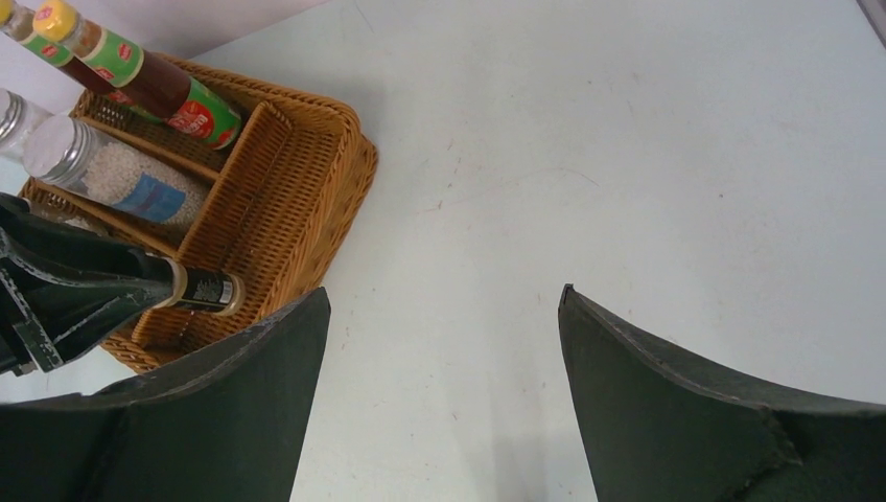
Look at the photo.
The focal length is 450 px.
How far left/right must the TCP travel to sit in line with the jar at (82, 161)? -> left by 29.8 cm
How far forward of the tool tip is the brown basket at (290, 182), along the tool axis? -> approx. 27.6 cm
For alignment with the sauce bottle at (155, 83), what lateral step should the arm take? -> left by 26.4 cm
Would the sauce bottle at (155, 83) remain out ahead of the end effector after it moves 20 cm forward? Answer yes or no. -> yes
Tell me whether the jaws would still fall short of the jar at (82, 161) once pushed 12 cm along their axis. Answer yes or no. -> yes
Operator check: the brown basket at (290, 182) left or right of TCP? -> left
